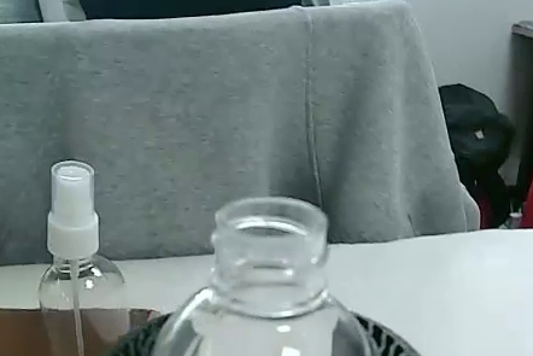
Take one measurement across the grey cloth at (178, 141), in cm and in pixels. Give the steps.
Physical span ~ 19.2 cm
Edges: (172, 21), (185, 253)
Span in pixels = sqrt((185 - 172)**2 + (253 - 21)**2) = 232 px
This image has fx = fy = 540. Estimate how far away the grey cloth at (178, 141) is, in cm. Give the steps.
Distance = focal length * physical span / span in pixels = 540 * 19.2 / 232 = 44.7 cm
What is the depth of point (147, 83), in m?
0.422
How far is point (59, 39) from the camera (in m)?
0.408
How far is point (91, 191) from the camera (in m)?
0.244
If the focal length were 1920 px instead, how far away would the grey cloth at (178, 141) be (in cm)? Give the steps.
Distance = focal length * physical span / span in pixels = 1920 * 19.2 / 232 = 158.9 cm
